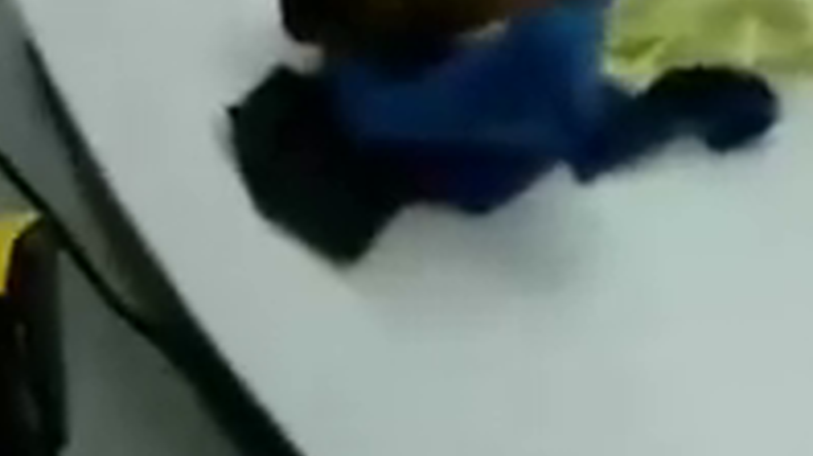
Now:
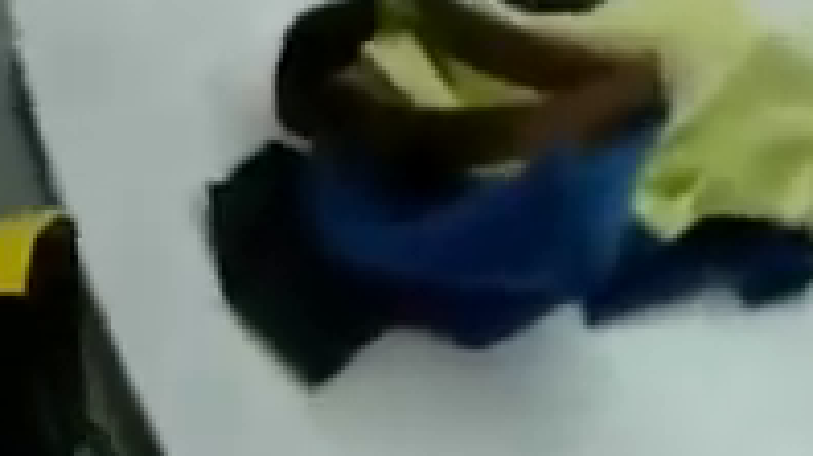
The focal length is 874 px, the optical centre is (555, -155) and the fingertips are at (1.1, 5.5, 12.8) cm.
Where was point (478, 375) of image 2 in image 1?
[485, 238]
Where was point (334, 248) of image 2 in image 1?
[353, 121]
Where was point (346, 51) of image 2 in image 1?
out of view
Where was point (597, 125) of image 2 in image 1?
out of view
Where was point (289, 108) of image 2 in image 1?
[295, 19]
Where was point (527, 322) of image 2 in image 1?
[524, 185]
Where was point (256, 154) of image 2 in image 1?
[267, 78]
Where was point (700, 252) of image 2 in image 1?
[667, 105]
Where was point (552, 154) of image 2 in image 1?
[525, 15]
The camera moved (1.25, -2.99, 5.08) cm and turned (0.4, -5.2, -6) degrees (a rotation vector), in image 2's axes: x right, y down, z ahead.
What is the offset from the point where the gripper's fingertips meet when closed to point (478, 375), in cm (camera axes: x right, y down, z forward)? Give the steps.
Same point in image 1: (485, 238)
Lens distortion: too large to triangulate
Depth ≈ 25.2 cm
Right of the camera ≈ -2.5 cm
Down from the camera ≈ 17.7 cm
Offset = (right, down, depth) - fingertips = (-2.5, 17.7, 25.2) - (1.1, 5.5, 12.8) = (-3.6, 12.2, 12.4) cm
Between the fingers? no
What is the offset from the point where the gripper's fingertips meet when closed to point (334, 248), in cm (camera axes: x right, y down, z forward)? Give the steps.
Same point in image 1: (353, 121)
Lens distortion: too large to triangulate
Depth ≈ 23.4 cm
Right of the camera ≈ -6.6 cm
Down from the camera ≈ 12.0 cm
Offset = (right, down, depth) - fingertips = (-6.6, 12.0, 23.4) - (1.1, 5.5, 12.8) = (-7.7, 6.5, 10.6) cm
Between the fingers? no
